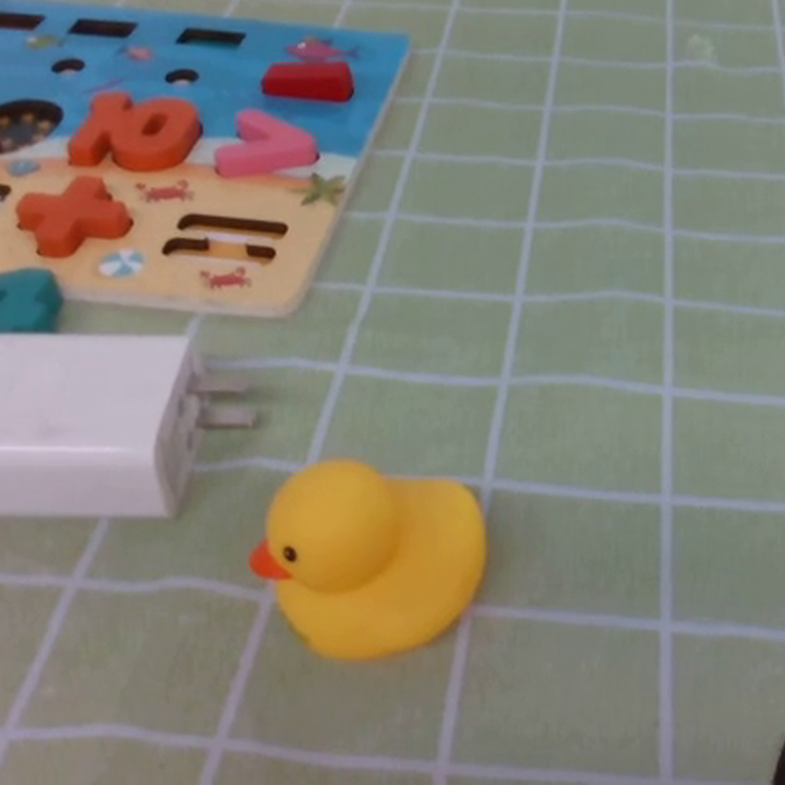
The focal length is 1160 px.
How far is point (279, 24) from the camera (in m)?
0.502
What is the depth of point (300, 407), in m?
0.344
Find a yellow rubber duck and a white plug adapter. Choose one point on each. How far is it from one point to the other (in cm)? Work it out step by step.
Yellow rubber duck: at (366, 559), depth: about 26.5 cm
White plug adapter: at (74, 424), depth: about 30.0 cm
Offset in the image plane: about 8.5 cm
Depth offset = 30.0 - 26.5 = 3.5 cm
Straight-line distance = sqrt(offset in the image plane^2 + depth offset^2) = sqrt(8.5^2 + 3.5^2) = 9.2 cm
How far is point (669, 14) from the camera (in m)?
0.536
